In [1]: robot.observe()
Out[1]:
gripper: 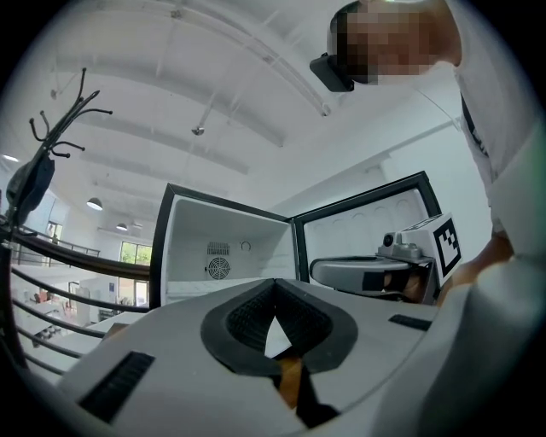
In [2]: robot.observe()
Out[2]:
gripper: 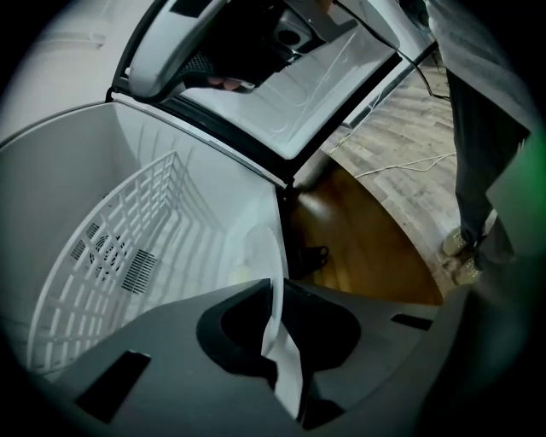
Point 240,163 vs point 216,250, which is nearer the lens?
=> point 240,163
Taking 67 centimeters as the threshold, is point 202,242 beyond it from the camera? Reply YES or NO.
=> NO
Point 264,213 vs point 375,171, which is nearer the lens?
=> point 264,213
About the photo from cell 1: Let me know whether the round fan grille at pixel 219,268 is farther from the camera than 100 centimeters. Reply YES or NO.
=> NO
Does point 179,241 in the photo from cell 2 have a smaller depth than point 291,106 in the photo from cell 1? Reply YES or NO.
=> YES
